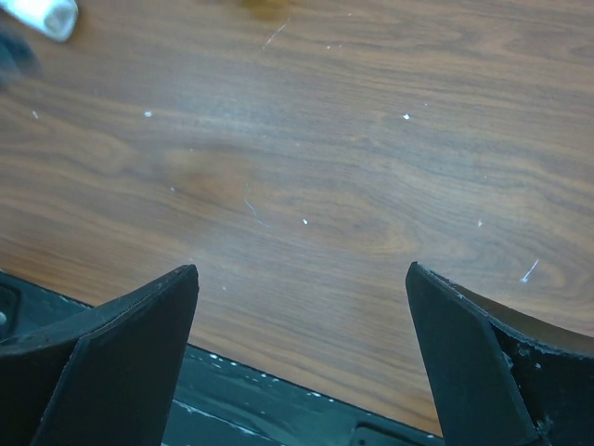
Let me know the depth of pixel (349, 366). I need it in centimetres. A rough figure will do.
36
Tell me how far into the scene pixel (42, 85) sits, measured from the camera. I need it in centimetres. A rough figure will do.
43
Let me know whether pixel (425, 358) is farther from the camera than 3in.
yes
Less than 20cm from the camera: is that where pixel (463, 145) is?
no
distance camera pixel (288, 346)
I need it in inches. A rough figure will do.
15
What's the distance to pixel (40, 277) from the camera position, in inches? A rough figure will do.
17
